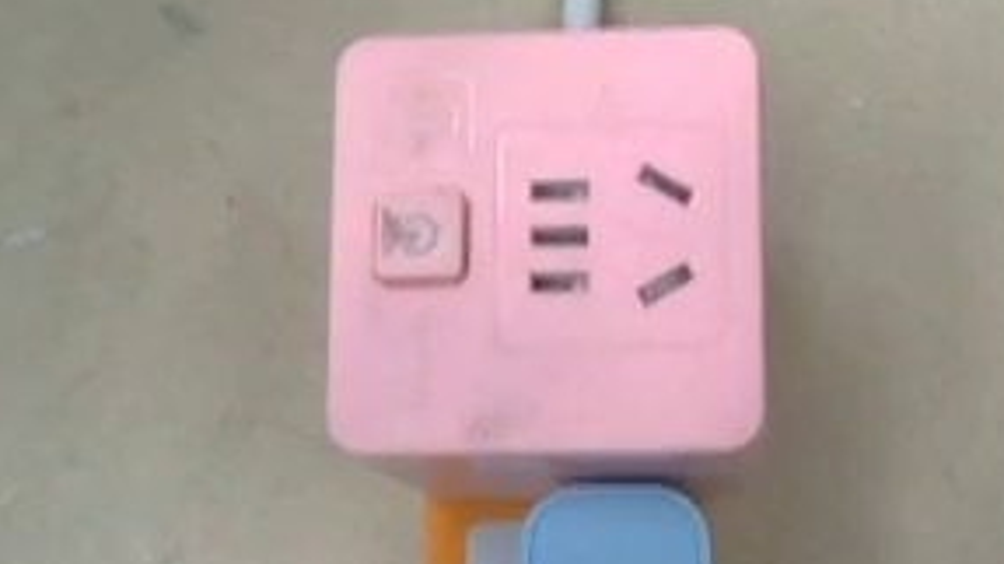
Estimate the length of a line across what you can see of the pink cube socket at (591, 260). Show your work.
Actual size ≈ 5.7 cm
Edge pixels: (333, 267), (760, 257)
Size in pixels = √((760 − 333)² + (267 − 257)²) = 427 px
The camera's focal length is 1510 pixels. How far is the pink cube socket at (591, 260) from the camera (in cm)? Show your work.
Distance = focal length × actual size / size in pixels = 1510 × 5.7 / 427 = 20.2 cm
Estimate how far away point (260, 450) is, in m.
0.295
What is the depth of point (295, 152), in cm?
30.0
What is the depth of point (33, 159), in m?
0.303
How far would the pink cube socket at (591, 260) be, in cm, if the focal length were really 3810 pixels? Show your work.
Distance = focal length × actual size / size in pixels = 3810 × 5.7 / 427 = 50.9 cm
